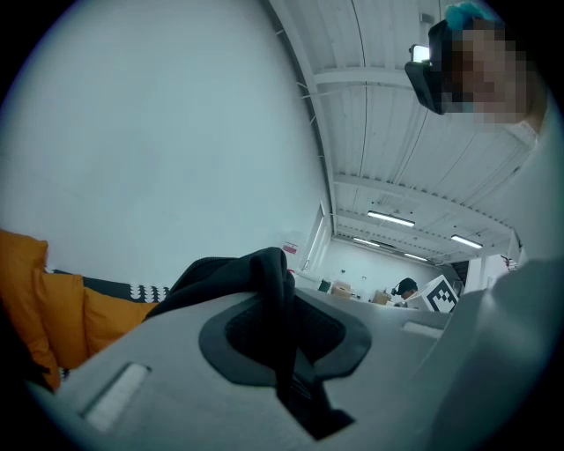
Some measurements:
estimated depth of the point at (302, 207) = 2.05 meters
more distant: the point at (309, 281) or the point at (278, 152) = the point at (309, 281)
farther from lens, the point at (380, 152) or the point at (173, 179) = the point at (380, 152)
lens-to-point at (277, 177) distance = 1.26 meters
distance camera to the point at (309, 158) = 1.87 meters
